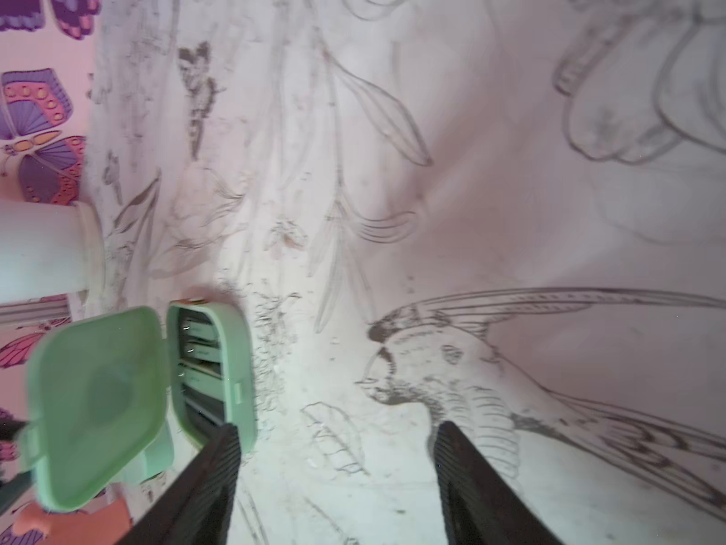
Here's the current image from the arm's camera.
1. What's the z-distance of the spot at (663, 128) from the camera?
Somewhere near 8.4 cm.
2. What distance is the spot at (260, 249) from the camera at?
About 19.4 cm.
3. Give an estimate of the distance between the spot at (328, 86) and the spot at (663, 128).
Somewhere around 12.5 cm.
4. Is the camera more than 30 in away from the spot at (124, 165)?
no
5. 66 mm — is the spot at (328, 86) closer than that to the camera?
no
